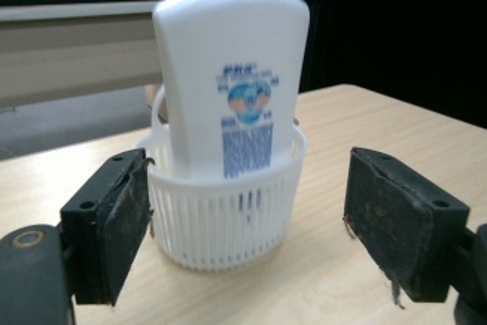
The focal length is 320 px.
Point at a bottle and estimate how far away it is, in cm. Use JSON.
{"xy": [231, 23], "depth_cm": 17.9}
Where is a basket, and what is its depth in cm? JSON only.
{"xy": [219, 221], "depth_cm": 23.5}
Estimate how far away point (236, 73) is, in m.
0.194
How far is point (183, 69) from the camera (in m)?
0.189
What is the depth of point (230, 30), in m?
0.181
